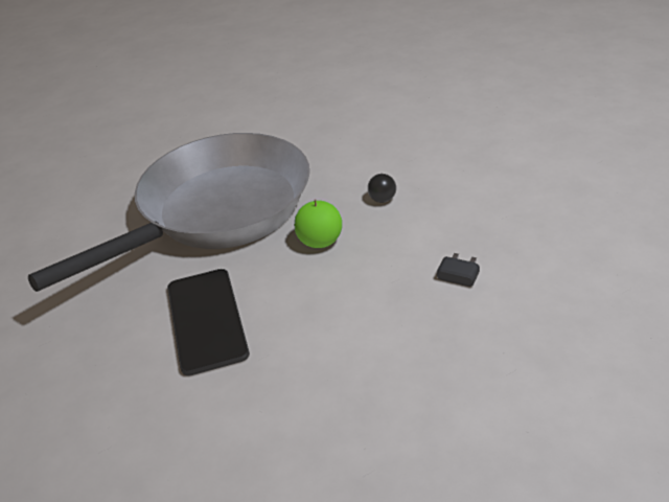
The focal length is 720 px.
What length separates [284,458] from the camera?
2.230 ft

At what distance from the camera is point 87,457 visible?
0.701 metres

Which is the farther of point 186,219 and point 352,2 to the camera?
point 352,2

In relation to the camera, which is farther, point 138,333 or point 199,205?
point 199,205

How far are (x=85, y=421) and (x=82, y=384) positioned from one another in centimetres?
5.3

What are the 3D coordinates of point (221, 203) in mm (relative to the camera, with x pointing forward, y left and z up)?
(1004, 159, 67)

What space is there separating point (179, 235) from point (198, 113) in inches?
14.91

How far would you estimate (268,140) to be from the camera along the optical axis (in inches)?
41.50

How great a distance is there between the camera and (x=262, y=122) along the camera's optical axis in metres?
1.176

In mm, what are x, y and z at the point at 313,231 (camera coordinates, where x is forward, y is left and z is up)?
(879, 26, 24)

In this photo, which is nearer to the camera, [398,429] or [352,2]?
[398,429]

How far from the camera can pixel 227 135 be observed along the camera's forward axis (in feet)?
3.501

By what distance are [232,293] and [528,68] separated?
700 mm

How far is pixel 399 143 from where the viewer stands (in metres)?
1.089

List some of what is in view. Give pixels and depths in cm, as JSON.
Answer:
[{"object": "ball", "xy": [382, 187], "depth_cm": 95.0}, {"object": "phone", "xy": [206, 322], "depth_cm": 81.8}, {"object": "charger", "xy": [458, 270], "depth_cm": 83.3}, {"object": "pan", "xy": [205, 199], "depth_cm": 101.5}]

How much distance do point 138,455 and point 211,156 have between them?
50.4cm

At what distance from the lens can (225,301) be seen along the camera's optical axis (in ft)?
2.763

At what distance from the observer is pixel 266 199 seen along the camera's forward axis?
1.002 metres
